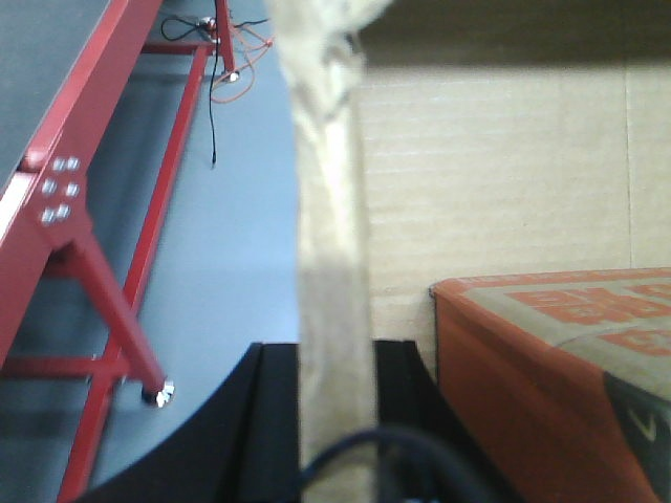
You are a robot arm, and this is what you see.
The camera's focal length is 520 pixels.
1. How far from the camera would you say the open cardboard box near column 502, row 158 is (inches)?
I'd say 10.1 in.
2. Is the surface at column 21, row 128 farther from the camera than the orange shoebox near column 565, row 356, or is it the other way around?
The surface at column 21, row 128.
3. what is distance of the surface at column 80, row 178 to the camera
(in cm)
Depth: 75.2 cm.
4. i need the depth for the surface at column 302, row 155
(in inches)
Around 3.2 in.
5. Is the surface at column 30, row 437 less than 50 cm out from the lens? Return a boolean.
false
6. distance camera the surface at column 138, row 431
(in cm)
Depth: 101.5 cm.
